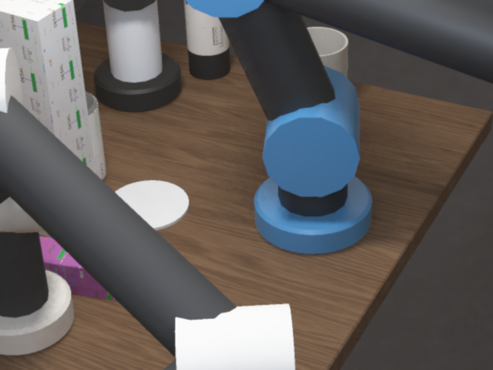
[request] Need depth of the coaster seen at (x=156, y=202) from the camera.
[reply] About 143 centimetres from the camera.
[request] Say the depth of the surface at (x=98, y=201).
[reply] About 96 centimetres.
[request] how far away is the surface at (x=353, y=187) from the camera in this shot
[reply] About 138 centimetres from the camera.
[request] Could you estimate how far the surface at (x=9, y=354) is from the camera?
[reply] Approximately 121 centimetres.
